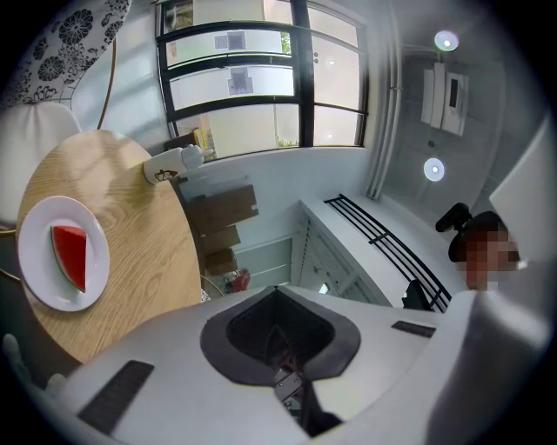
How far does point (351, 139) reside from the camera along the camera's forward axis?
273.2cm

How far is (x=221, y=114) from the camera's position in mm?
1772

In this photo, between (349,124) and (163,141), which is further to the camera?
(349,124)

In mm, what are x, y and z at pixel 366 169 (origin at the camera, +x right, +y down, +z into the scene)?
(2477, -1439, 3036)

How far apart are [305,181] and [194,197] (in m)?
2.196

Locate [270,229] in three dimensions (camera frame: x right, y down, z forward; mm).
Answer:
(-135, 156, 3123)

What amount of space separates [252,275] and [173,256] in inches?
163.32

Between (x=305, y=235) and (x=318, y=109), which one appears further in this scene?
(x=305, y=235)

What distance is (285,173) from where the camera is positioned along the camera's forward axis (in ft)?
8.027

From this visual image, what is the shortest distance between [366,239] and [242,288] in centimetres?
375.7

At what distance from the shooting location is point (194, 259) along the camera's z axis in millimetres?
488

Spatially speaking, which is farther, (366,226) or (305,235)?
(305,235)

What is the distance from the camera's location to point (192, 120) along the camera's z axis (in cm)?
166.7

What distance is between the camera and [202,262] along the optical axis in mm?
2327

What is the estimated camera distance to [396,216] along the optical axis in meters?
2.641

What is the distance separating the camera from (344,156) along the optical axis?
8.603 ft

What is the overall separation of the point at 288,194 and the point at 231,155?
1.365 metres

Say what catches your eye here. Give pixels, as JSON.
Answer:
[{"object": "slice", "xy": [72, 255]}]
